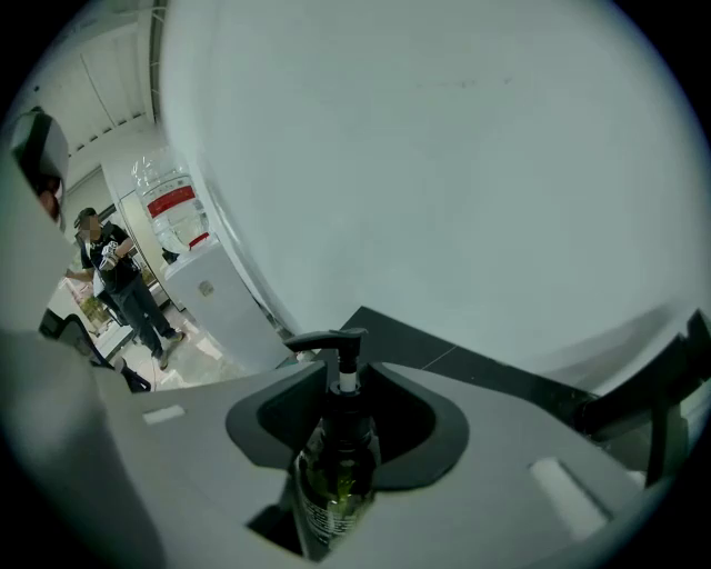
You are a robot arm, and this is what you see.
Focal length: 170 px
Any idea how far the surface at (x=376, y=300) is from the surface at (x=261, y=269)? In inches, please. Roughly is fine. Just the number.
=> 24
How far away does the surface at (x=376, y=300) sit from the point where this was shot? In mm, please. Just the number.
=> 290
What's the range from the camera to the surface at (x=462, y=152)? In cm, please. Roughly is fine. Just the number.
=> 10
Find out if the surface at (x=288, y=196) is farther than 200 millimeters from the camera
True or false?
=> True
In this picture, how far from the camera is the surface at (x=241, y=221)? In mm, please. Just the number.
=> 504
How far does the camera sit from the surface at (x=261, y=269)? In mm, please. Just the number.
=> 677
